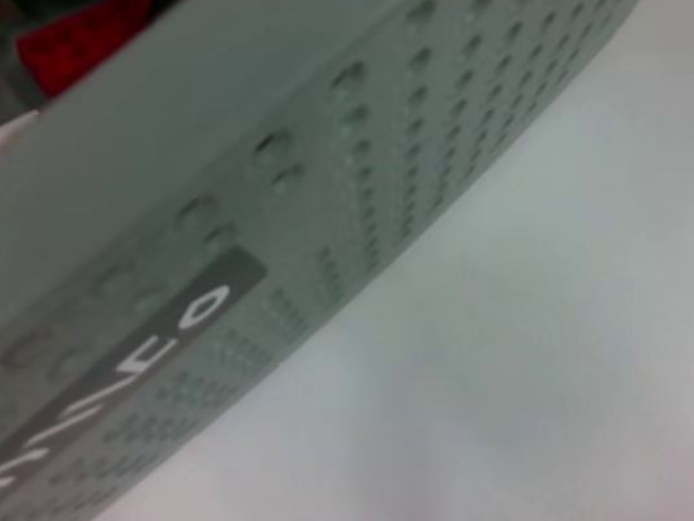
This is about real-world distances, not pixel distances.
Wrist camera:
[INFO] the point at (125, 330) → the point at (508, 405) length: 13 centimetres
[INFO] the point at (655, 197) → the point at (620, 434) length: 6 centimetres
[INFO] the point at (426, 162) → the point at (656, 490) length: 11 centimetres
[INFO] the point at (620, 434) z-depth: 20 centimetres
[INFO] camera-to-point at (123, 380) distance: 11 centimetres
[INFO] camera-to-point at (426, 162) distance: 14 centimetres
